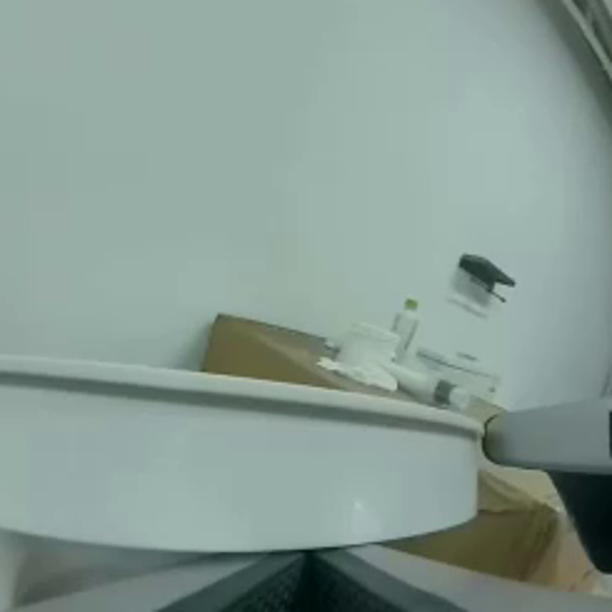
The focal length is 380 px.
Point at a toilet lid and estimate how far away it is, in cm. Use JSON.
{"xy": [88, 453], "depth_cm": 7.3}
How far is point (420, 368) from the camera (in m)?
0.767
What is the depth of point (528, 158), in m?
1.391
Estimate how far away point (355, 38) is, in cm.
86.4
